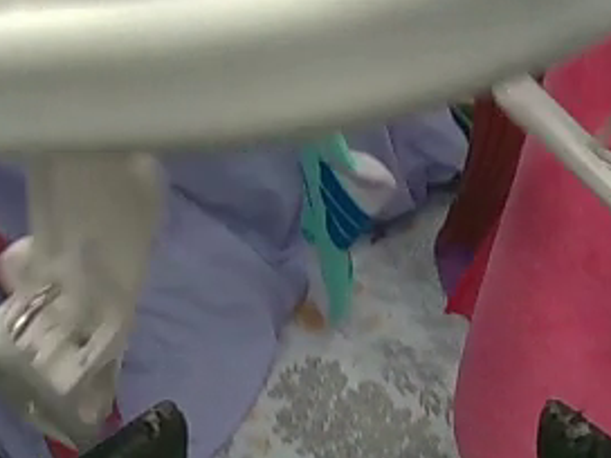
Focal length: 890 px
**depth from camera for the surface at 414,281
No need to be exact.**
707 mm

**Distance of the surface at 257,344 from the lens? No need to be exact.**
666 mm

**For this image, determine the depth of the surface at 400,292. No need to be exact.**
703 mm

